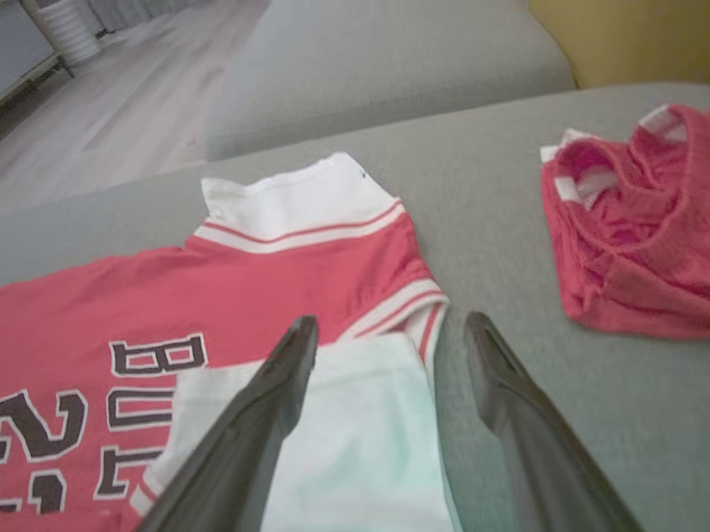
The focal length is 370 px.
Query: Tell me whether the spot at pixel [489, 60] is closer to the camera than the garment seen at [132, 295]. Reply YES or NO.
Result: NO.
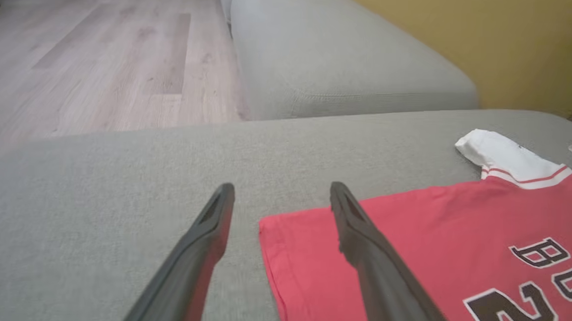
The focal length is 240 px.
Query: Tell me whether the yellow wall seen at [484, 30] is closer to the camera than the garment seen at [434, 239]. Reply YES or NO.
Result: NO.
